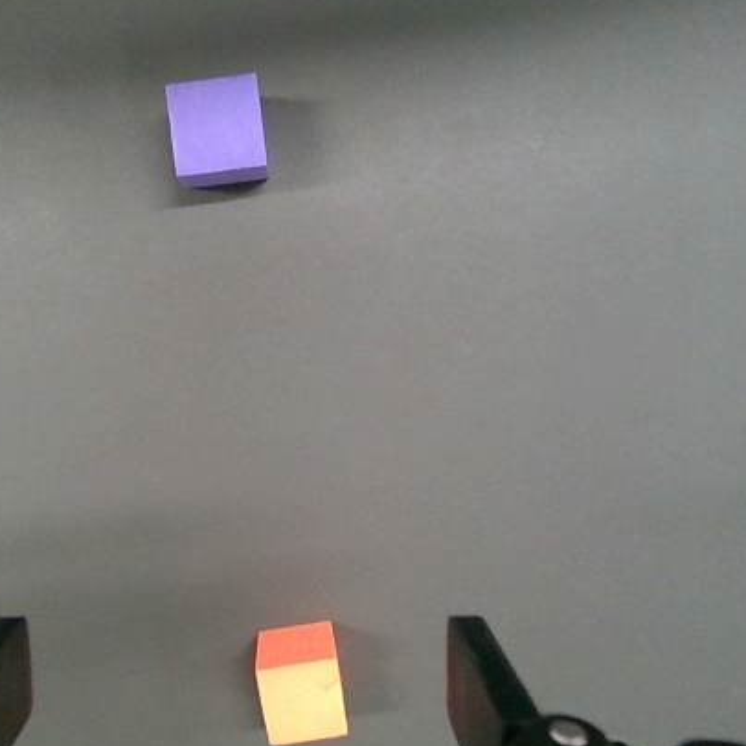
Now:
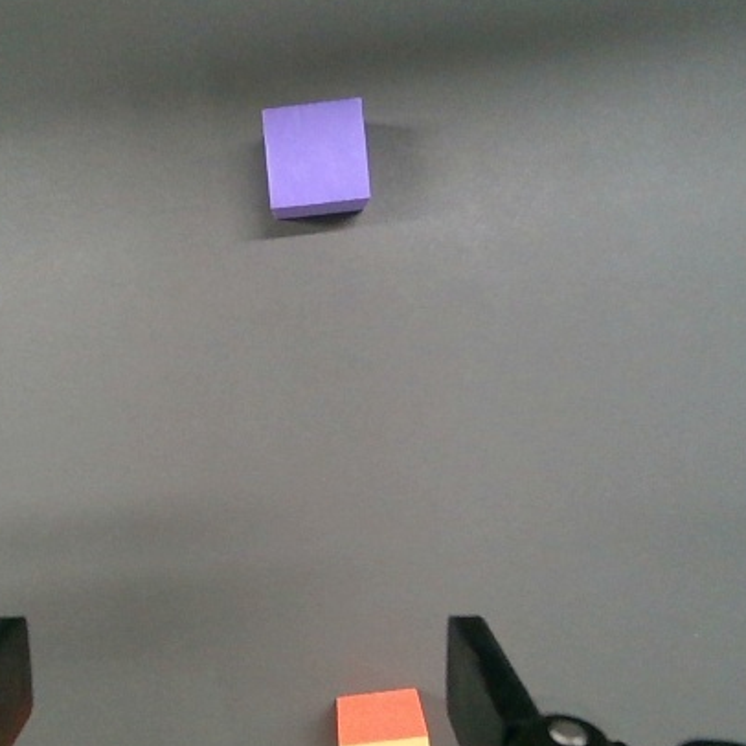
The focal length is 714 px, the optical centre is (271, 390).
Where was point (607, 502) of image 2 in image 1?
[498, 444]
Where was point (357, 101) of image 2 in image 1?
[252, 77]
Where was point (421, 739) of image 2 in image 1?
[330, 661]
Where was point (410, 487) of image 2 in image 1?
[319, 435]
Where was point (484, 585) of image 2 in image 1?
[389, 523]
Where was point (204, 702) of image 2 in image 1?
[136, 641]
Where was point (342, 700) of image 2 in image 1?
[263, 634]
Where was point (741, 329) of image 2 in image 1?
[614, 283]
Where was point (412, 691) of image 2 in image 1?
[327, 623]
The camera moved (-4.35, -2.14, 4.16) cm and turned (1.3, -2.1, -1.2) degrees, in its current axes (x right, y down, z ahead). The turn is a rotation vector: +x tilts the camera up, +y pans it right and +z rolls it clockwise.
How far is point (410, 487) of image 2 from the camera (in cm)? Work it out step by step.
Match in image 1: (319, 435)
Lens distortion: small
Corrected for the turn = (319, 435) rotated by (-1.3, 2.1, 1.2) degrees = (344, 453)
Parallax in x = 344 - 410 = -66 px
Pixels from centre = 344 - 271 = 73 px
Depth = (focal length × move right - pixels from centre × move ahead) / parallax = (714 × (-4.35) - 73 × 4.16) / (-66) = (-3105.9 - 303.68) / (-66) = -3409.58 / (-66) = 51.7 cm
